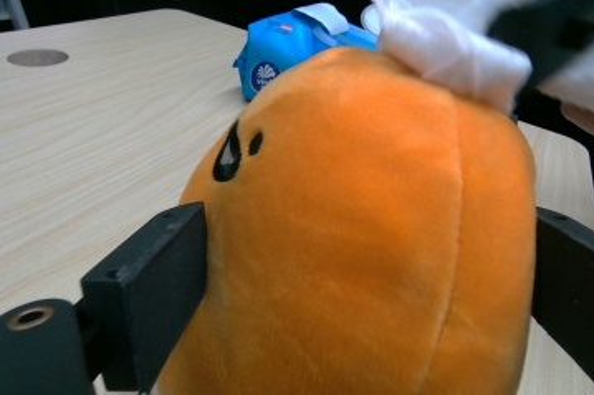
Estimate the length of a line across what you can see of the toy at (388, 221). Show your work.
Physical size ≈ 7.1 cm
Edges: (207, 221), (535, 221)
Size in the image = 535 - 207 = 328 px
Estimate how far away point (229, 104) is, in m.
0.330
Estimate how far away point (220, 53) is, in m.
0.426
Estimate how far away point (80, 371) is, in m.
0.047
